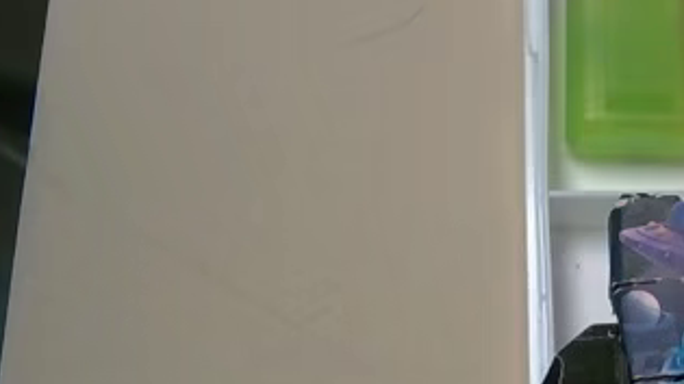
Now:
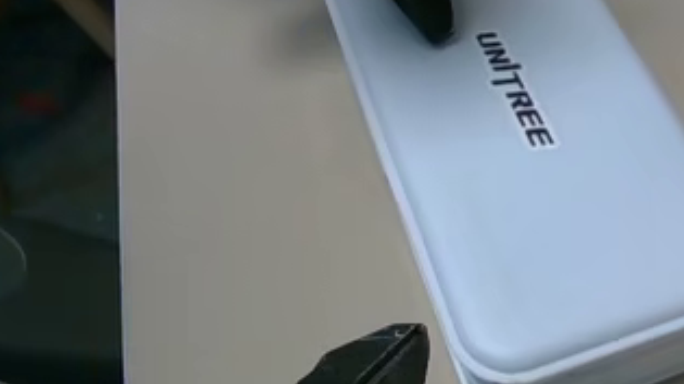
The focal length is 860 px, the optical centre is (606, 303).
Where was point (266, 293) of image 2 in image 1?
[258, 192]
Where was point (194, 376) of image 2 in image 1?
[125, 302]
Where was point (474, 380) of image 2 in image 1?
out of view
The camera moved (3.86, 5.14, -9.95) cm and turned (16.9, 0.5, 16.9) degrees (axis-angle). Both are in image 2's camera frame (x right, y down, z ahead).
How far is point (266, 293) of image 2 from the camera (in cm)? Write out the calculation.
Same point in image 1: (258, 192)
Lens distortion: small
Without the rotation = (258, 192) rotated by (-16.9, -0.5, -16.9) degrees = (261, 555)
Parallax in y = 555 - 293 = 262 px
Pixels from centre = 555 - 303 = 252 px
Depth = (focal length * move down - pixels from centre * move ahead) / parallax = (860 * 5.14 - 252 * (-9.95)) / 262 = (4420.4 - (-2507.4)) / 262 = 6927.8 / 262 = 26.4 cm
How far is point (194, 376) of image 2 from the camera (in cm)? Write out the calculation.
Same point in image 1: (125, 302)
Lens distortion: small
Without the rotation = (125, 302) rotated by (-16.9, -0.5, -16.9) degrees = (142, 716)
Parallax in y = 716 - 376 = 340 px
Pixels from centre = 716 - 303 = 413 px
Depth = (focal length * move down - pixels from centre * move ahead) / parallax = (860 * 5.14 - 413 * (-9.95)) / 340 = (4420.4 - (-4109.35)) / 340 = 8529.75 / 340 = 25.1 cm
